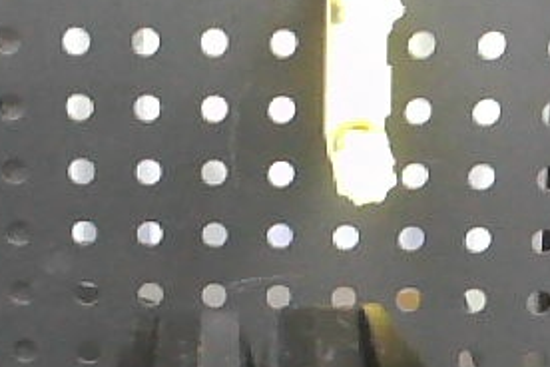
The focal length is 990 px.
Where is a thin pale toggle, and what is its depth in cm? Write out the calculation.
Location: (359, 80)
Edges: (322, 75), (390, 77)
Size in the image = sqrt((390 - 322)^2 + (77 - 75)^2) = 68 px
Actual size ≈ 1.6 cm
Distance = focal length * actual size / size in the image = 990 * 1.6 / 68 = 23.3 cm
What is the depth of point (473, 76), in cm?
23.1
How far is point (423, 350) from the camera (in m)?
0.25
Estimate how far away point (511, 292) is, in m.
0.24
